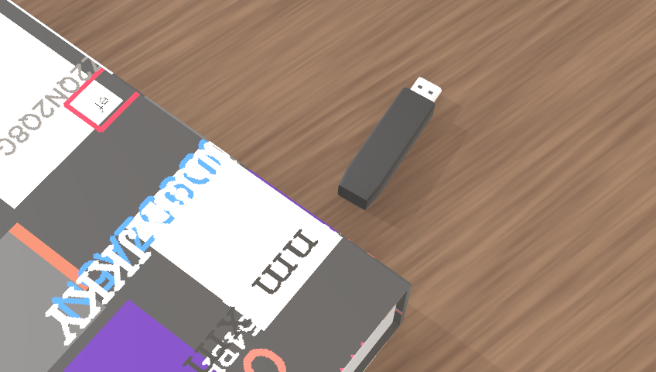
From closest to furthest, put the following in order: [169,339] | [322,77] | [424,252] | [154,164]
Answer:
[169,339]
[154,164]
[424,252]
[322,77]

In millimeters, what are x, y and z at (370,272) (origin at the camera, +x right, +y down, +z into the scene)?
(11, 22, 312)

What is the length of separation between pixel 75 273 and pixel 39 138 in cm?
4.2

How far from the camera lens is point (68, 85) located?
335 mm

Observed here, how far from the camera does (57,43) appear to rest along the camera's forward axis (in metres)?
0.341

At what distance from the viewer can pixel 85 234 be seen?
31.5 cm

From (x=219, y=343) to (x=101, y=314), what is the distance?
31 mm

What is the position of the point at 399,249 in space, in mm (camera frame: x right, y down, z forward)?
(20, 18, 346)

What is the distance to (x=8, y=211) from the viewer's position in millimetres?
317

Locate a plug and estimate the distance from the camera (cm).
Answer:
(388, 143), 35.3 cm

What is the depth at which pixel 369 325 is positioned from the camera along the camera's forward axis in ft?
1.003

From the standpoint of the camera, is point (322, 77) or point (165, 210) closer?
point (165, 210)

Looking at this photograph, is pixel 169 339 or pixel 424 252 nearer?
pixel 169 339

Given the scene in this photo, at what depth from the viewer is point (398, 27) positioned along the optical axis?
1.249ft

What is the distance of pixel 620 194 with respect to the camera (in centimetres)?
35.6

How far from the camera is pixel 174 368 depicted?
0.981ft

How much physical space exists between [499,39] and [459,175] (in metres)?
0.051

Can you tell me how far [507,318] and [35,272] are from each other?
0.129 m
